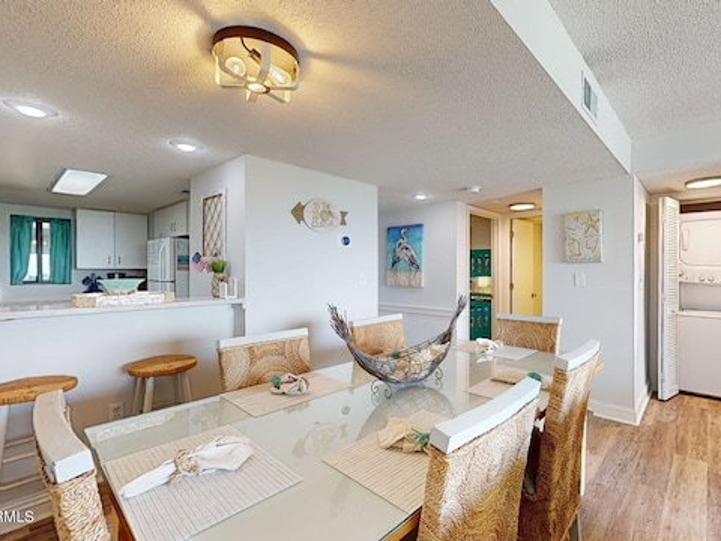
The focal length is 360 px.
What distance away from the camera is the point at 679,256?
11.2 feet

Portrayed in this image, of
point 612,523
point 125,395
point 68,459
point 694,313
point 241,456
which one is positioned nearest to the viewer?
point 68,459

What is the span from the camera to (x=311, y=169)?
2.96m

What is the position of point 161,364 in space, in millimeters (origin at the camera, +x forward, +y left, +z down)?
(2244, 1143, 549)

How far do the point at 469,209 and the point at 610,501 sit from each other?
125 inches

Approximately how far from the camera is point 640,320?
9.51ft

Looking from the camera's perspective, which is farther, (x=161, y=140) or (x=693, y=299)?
(x=693, y=299)

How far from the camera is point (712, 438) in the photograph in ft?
7.87

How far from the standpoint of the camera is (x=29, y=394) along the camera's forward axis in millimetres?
1774

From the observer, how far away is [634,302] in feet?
8.97

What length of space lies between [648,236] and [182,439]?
4.26 m

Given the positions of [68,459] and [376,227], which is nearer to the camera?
[68,459]

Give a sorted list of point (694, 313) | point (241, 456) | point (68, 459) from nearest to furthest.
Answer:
point (68, 459) → point (241, 456) → point (694, 313)

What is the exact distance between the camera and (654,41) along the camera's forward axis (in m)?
1.52

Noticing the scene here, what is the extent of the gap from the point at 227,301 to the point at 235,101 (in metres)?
1.33

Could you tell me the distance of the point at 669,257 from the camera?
3.11 m

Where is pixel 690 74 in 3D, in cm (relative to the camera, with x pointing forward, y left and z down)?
(177, -182, -108)

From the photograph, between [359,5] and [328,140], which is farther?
[328,140]

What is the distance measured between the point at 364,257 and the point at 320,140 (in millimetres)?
1355

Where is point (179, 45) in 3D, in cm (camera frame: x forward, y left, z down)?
(140, 65, -83)

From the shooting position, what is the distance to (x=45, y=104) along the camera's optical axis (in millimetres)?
1971

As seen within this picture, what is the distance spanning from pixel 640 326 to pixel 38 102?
14.4 feet

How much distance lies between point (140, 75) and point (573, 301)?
11.2ft
